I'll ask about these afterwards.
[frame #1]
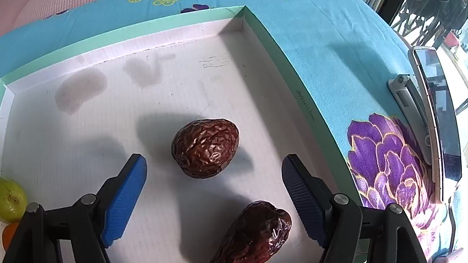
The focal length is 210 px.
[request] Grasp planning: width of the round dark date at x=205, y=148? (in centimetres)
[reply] About 3.9cm.
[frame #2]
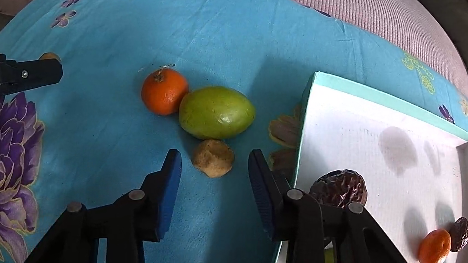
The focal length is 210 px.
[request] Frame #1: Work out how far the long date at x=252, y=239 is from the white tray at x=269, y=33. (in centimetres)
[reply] About 14.8cm.
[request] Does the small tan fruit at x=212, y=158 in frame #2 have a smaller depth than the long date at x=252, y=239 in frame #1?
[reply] No.
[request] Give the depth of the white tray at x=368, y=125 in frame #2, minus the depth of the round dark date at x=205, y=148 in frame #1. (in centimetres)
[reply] 3.8cm.
